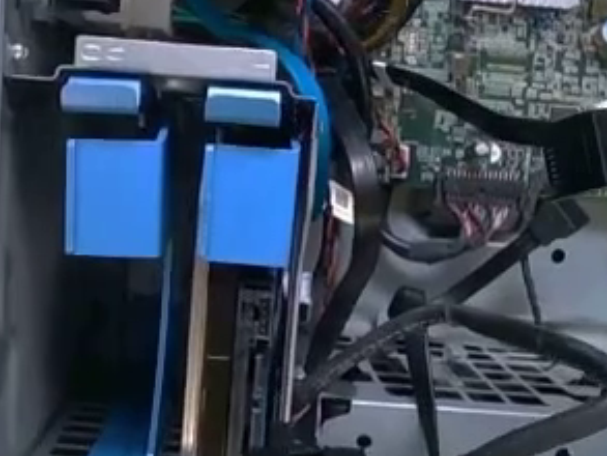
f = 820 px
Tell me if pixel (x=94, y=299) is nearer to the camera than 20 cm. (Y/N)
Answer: N
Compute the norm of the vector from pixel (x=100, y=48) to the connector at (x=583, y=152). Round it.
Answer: approx. 10 cm
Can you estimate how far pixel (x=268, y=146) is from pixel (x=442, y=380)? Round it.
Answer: approx. 13 cm
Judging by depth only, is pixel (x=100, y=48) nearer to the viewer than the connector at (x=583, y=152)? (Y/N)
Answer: N
